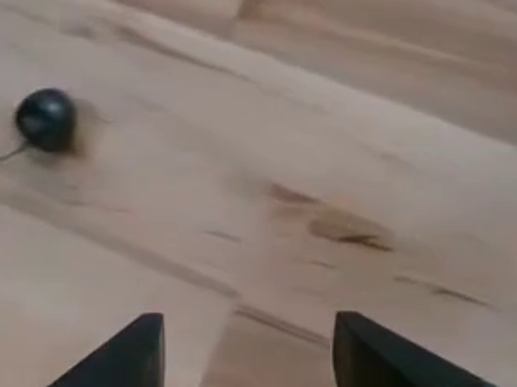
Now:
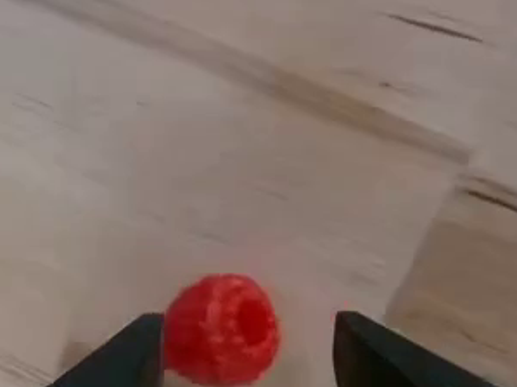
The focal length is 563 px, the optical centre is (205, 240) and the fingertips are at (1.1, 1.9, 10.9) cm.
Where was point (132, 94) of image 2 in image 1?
[79, 262]
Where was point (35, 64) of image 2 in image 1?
[32, 246]
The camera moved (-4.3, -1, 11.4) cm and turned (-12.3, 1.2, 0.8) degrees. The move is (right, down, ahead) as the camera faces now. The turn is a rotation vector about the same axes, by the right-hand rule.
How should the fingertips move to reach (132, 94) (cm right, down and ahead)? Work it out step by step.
In image 1: (79, 262)
Lens distortion: small
With the camera's turn undone = (79, 262) rotated by (12.3, -1.2, -0.8) degrees = (64, 142)
Parallax in x = 64 − 132 = -68 px
Pixels from centre = 64 − 205 = -141 px
Depth = (focal length × move right − pixels from centre × move ahead) ÷ parallax = (563 × (-4.3) − (-141) × 11.4) ÷ (-68) = (-2420.9 − (-1607.4)) ÷ (-68) = -813.5 ÷ (-68) = 12.0 cm
Right of the camera = (x − centre x) × depth ÷ focal length = (132 − 205) × 12.0 ÷ 563 = -1.6 cm
Down from the camera = (y − centre y) × depth ÷ focal length = (94 − 240) × 12.0 ÷ 563 = -3.1 cm
Offset = (right, down, depth) − fingertips = (-1.6, -3.1, 12.0) − (1.1, 1.9, 10.9) = (-2.7, -5.0, 1.1) cm
If I closed now, would that point be between the fingertips? no
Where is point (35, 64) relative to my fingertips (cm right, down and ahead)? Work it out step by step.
In image 1: (32, 246)
Lens distortion: small
With the camera's turn undone = (32, 246) rotated by (12.3, -1.2, -0.8) degrees = (14, 126)
Parallax in y = 126 − 64 = 62 px
Pixels from centre = 126 − 240 = -114 px
Depth = (focal length × move down − pixels from centre × move ahead) ÷ parallax = (563 × (-1) − (-114) × 11.4) ÷ 62 = (-563 − (-1299.6)) ÷ 62 = 736.6 ÷ 62 = 11.9 cm
Right of the camera = (x − centre x) × depth ÷ focal length = (35 − 205) × 11.9 ÷ 563 = -3.6 cm
Down from the camera = (y − centre y) × depth ÷ focal length = (64 − 240) × 11.9 ÷ 563 = -3.7 cm
Offset = (right, down, depth) − fingertips = (-3.6, -3.7, 11.9) − (1.1, 1.9, 10.9) = (-4.7, -5.6, 1.0) cm
If I closed now, would that point be between the fingertips? no
